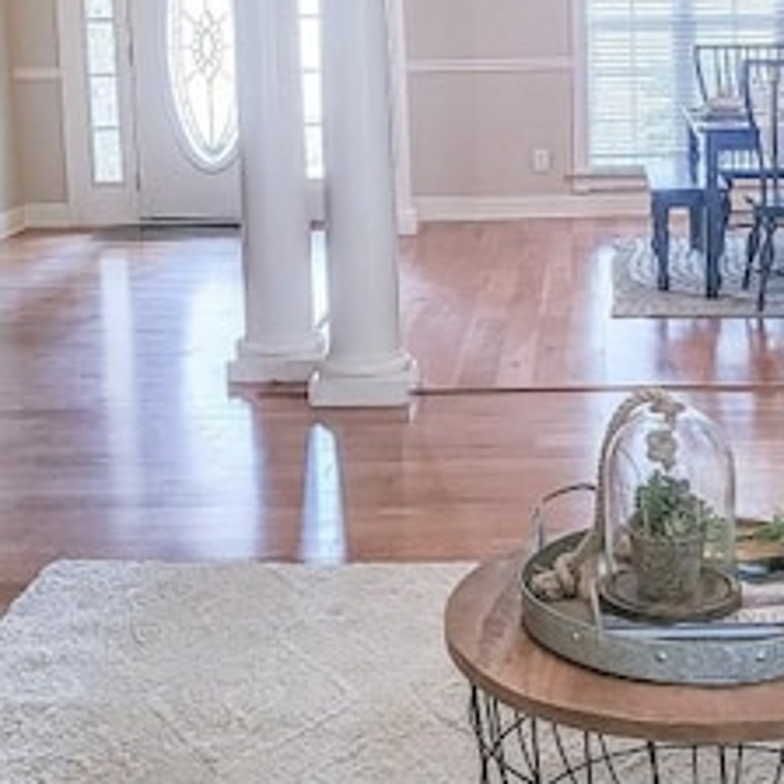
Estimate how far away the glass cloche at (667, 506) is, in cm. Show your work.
Opposite edges: (665, 391), (670, 622)
Real size ≈ 31.5 cm
Size in pixels = √((670 - 665)² + (622 - 391)²) = 231 px
Focal length ≈ 1520 px
Depth = focal length · real size / size in pixels = 1520 · 31.5 / 231 = 207.3 cm
